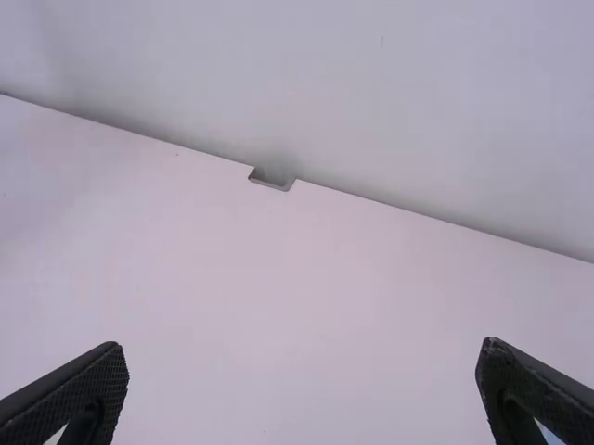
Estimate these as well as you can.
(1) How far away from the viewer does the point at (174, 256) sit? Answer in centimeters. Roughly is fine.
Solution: 43
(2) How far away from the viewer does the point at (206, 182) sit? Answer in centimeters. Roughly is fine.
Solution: 52
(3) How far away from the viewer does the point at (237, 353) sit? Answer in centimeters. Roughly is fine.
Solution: 36
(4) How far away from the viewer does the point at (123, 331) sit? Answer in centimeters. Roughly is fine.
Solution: 37
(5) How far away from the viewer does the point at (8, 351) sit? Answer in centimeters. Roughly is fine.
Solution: 35
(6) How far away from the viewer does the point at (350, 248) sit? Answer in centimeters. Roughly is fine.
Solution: 45
